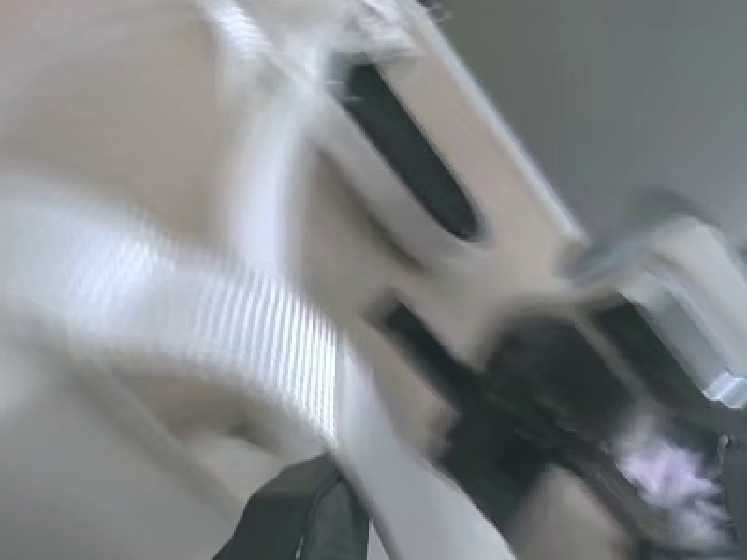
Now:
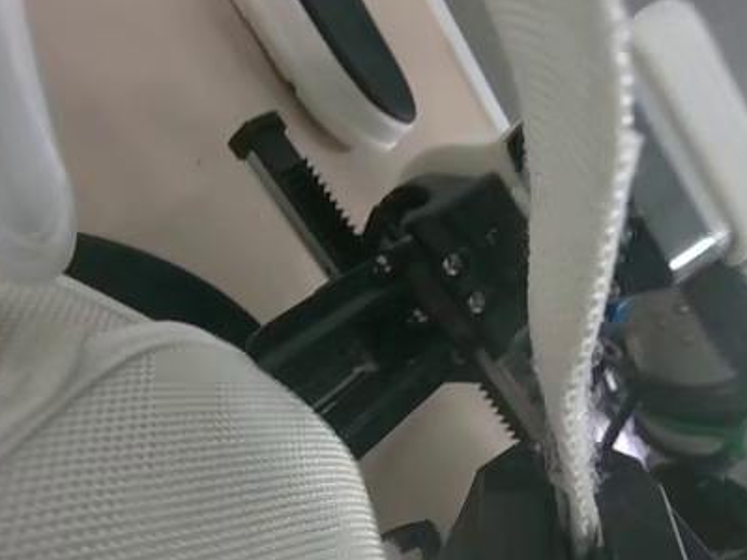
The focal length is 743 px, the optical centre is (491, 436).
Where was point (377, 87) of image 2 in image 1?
[449, 216]
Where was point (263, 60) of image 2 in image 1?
[358, 212]
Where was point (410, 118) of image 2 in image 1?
[481, 240]
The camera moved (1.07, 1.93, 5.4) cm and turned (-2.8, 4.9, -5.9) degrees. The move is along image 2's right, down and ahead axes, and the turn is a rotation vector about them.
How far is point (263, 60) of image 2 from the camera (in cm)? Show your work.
Same point in image 1: (358, 212)
Lens distortion: small
Without the rotation = (358, 212) rotated by (2.8, -4.9, 5.9) degrees = (315, 151)
Disparity in y = 151 - 60 = 91 px
Pixels from centre = 151 - 436 = -285 px
Depth = (focal length * move down - pixels from centre * move ahead) / disparity = (743 * 1.93 - (-285) * 5.4) / 91 = (1433.99 - (-1539)) / 91 = 2972.99 / 91 = 32.7 cm
